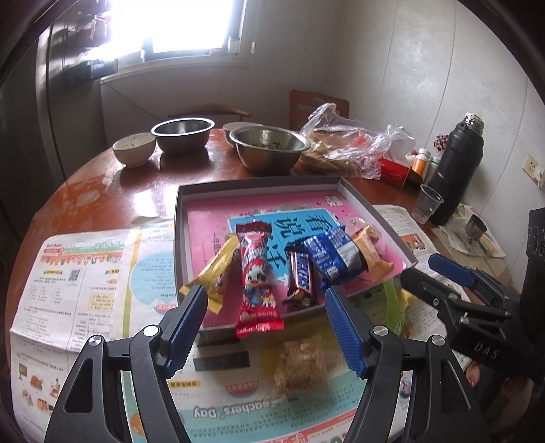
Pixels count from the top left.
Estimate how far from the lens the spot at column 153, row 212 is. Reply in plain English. The range from the camera to the spot at column 153, row 212 is 12.0 in.
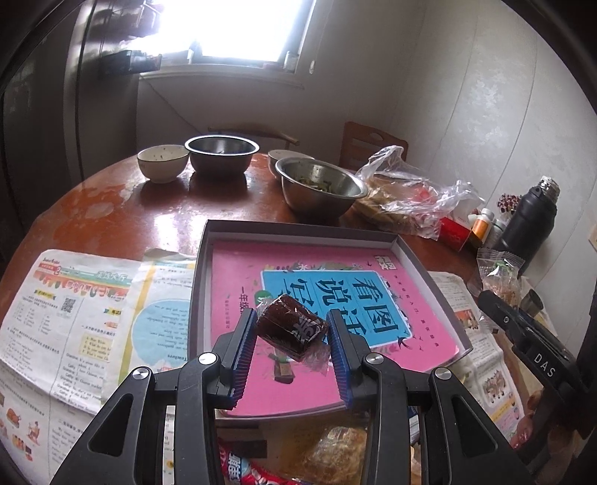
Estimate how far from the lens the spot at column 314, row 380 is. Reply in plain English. The range from the camera to the spot at column 314, row 380 is 7.2 in.
